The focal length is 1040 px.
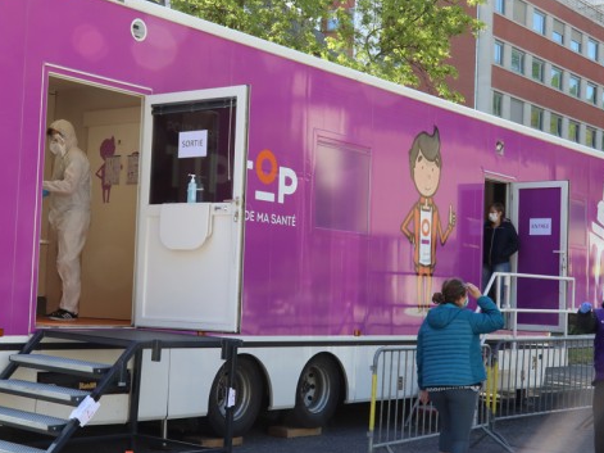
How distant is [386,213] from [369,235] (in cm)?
38

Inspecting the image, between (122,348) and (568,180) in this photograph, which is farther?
(568,180)

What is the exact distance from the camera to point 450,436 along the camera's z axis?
7.54m

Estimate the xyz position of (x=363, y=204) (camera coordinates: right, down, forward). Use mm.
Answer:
(598, -212, 10165)

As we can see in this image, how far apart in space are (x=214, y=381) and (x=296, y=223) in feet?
5.69

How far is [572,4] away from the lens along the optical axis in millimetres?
57119

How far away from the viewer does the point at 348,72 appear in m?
9.99

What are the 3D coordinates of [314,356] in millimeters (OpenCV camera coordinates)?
(116, 1184, 9517)

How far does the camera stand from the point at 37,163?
7318 millimetres

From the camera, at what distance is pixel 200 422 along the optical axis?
8610mm

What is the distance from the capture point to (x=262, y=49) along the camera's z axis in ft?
30.0

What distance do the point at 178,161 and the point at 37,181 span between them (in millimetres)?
1256

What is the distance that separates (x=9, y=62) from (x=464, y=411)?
404 cm

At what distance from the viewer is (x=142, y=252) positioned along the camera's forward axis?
329 inches

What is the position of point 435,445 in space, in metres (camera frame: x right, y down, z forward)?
(1.26, 2.08, 9.91)

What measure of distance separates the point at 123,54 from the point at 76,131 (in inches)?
95.2

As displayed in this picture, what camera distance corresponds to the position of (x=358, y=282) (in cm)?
1005

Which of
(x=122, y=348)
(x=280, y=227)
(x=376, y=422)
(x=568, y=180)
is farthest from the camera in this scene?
(x=568, y=180)

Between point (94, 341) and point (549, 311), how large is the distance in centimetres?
665

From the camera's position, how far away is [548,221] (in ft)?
41.5

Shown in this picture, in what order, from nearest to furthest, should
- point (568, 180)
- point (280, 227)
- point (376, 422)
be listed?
point (280, 227), point (376, 422), point (568, 180)

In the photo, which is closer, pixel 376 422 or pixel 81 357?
pixel 81 357

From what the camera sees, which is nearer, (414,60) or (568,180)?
(568,180)
